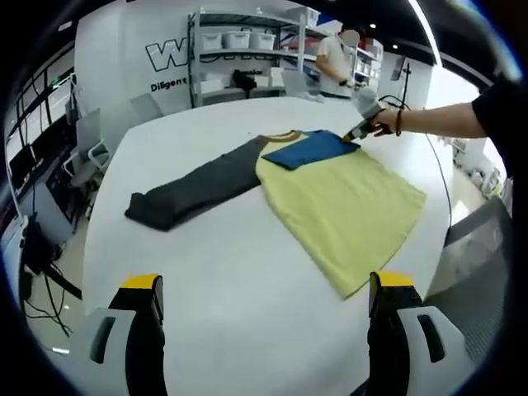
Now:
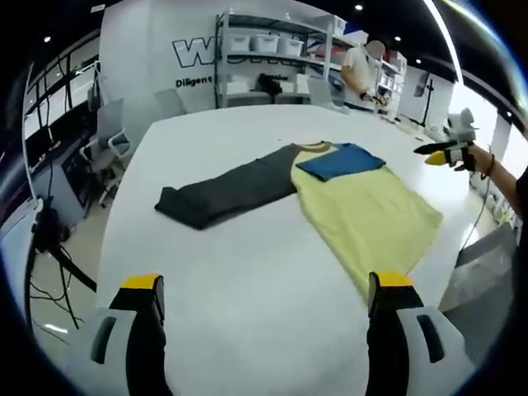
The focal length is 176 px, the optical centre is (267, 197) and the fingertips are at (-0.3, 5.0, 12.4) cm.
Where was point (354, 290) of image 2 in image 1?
[325, 282]
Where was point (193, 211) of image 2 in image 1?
[159, 213]
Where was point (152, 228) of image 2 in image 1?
[123, 234]
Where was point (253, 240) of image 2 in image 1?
[217, 236]
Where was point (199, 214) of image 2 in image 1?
[165, 215]
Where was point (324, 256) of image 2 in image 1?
[290, 247]
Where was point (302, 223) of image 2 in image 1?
[267, 214]
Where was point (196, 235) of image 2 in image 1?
[163, 237]
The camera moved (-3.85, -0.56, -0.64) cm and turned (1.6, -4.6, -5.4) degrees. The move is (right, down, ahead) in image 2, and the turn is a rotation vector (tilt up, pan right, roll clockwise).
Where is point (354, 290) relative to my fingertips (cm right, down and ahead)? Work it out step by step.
Match in image 1: (325, 282)
Lens distortion: too large to triangulate
Depth by eye ≈ 18.4 cm
Right of the camera ≈ 11.2 cm
Down from the camera ≈ 12.1 cm
From the fingertips = (right, down, depth) − fingertips = (11.2, 12.1, 18.4) − (-0.3, 5.0, 12.4) = (11.5, 7.1, 6.0) cm
Would the fingertips close on that exact spot? no
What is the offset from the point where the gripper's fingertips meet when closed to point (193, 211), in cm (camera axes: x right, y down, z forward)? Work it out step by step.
Match in image 1: (159, 213)
Lens distortion: too large to triangulate
Depth by eye ≈ 27.0 cm
Right of the camera ≈ -12.2 cm
Down from the camera ≈ 2.2 cm
From the fingertips = (right, down, depth) − fingertips = (-12.2, 2.2, 27.0) − (-0.3, 5.0, 12.4) = (-11.9, -2.8, 14.6) cm
Would the fingertips close on that exact spot? no
